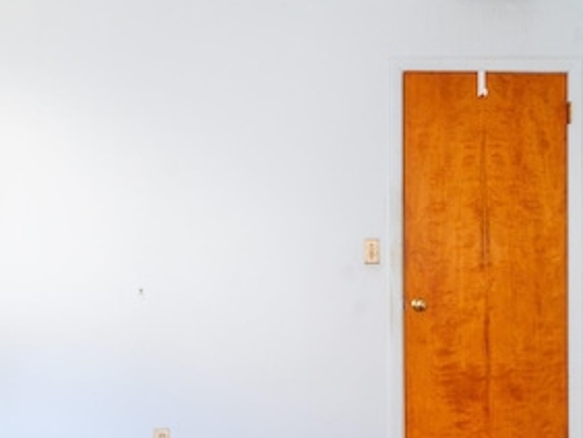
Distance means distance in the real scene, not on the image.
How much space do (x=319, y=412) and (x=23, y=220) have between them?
1.66 meters

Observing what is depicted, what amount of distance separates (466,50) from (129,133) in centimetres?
163

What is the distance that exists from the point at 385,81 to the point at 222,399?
1.68m

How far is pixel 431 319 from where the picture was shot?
106 inches

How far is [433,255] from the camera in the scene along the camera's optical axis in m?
2.74

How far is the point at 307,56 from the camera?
2870 mm

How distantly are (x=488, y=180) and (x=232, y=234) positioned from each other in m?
1.23

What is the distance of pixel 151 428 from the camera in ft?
8.48

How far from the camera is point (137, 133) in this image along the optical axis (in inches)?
110

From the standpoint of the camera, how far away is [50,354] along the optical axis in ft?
8.61

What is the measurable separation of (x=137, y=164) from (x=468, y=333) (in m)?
1.75

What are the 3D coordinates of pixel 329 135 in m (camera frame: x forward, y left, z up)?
(2.82, -0.18, 0.37)

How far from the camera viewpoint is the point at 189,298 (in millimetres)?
2692

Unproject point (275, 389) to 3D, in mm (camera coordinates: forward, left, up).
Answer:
(2637, 75, -815)

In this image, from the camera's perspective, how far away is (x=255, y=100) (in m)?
2.83

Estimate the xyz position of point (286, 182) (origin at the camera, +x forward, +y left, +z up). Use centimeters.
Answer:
(278, 3, 15)

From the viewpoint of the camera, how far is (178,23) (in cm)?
288

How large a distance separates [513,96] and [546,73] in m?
0.19
